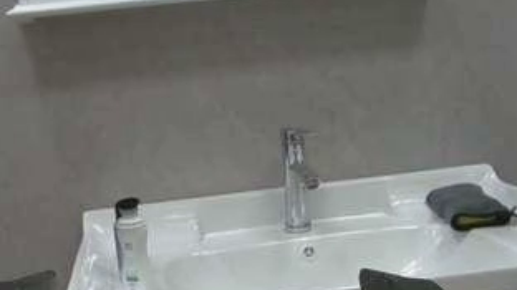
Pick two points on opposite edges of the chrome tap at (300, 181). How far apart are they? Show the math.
Physical size ≈ 17.9 cm
Edges: (299, 131), (302, 230)
Size in the image = √((302 - 299)² + (230 - 131)²) = 99 px
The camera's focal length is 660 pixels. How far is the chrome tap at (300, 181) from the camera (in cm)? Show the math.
Distance = focal length × physical size / size in the image = 660 × 17.9 / 99 = 119.3 cm
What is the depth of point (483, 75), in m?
1.224
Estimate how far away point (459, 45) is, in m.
1.216
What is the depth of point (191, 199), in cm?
119.9
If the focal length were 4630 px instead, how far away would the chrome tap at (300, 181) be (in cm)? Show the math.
Distance = focal length × physical size / size in the image = 4630 × 17.9 / 99 = 837.1 cm
